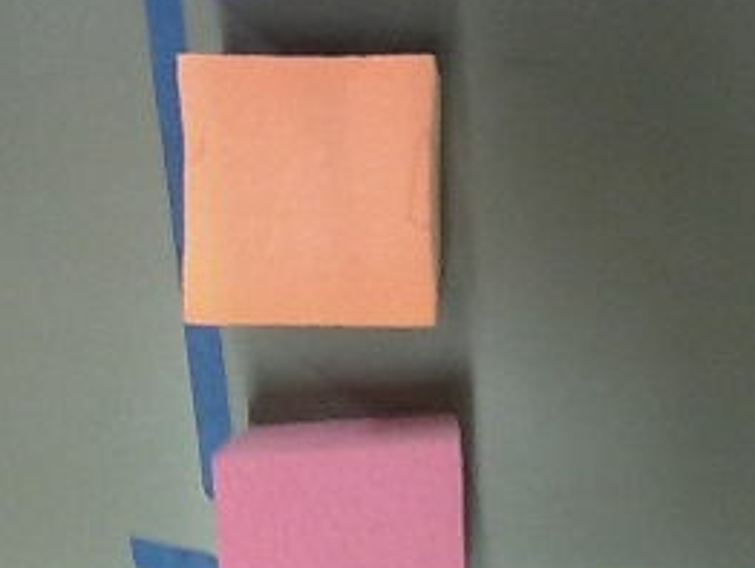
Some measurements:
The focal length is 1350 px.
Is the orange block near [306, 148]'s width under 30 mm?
Nope

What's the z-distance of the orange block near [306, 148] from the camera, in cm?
30.7

